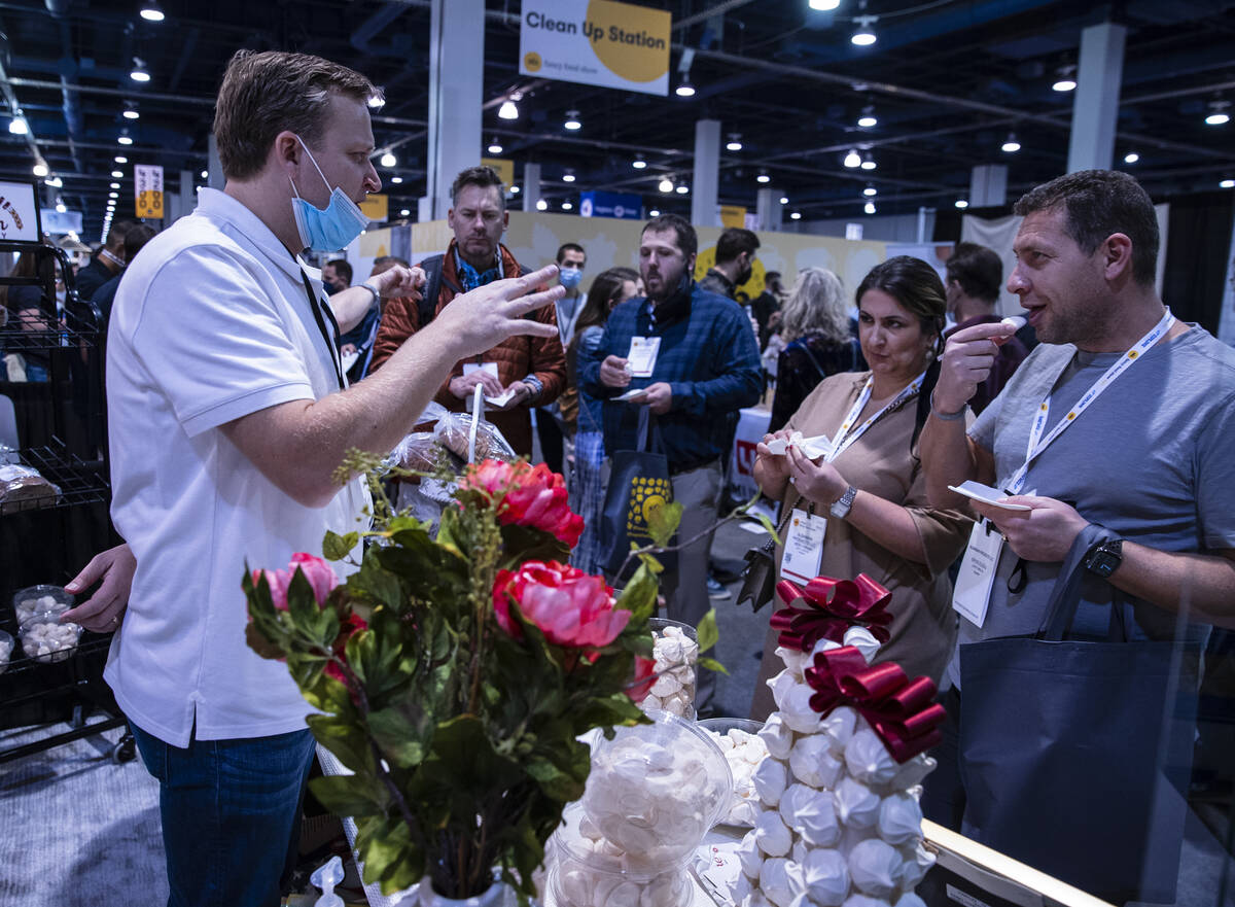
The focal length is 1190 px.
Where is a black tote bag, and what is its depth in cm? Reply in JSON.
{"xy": [635, 497], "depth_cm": 298.1}
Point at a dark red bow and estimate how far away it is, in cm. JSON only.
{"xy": [878, 699], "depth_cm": 113.3}
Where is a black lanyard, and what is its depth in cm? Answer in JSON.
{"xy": [322, 328], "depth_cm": 163.8}
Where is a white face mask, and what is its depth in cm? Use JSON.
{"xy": [328, 217], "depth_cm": 163.9}
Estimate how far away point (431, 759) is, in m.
1.014
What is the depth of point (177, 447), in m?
1.447
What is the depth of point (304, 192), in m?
1.580
